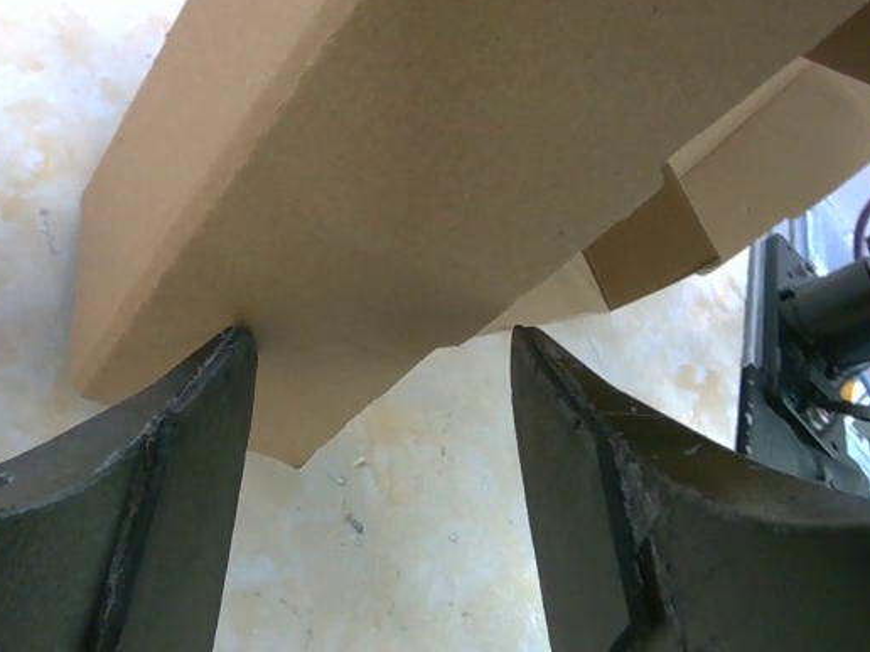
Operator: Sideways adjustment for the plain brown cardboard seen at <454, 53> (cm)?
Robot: 1.1 centimeters to the right
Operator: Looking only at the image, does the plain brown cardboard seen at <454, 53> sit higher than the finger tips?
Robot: yes
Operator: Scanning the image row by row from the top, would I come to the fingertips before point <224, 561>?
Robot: yes
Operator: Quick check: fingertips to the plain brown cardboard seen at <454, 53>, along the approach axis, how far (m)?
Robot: 0.006 meters
